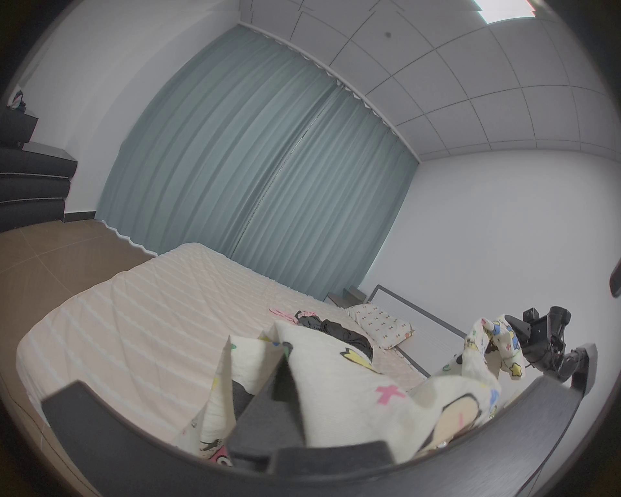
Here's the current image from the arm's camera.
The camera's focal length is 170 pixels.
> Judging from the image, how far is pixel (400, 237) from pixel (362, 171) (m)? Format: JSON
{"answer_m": 0.99}
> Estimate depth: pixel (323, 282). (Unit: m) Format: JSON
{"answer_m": 2.06}
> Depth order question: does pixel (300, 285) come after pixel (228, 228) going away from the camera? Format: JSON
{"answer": true}
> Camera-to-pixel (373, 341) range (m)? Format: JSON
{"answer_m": 1.25}
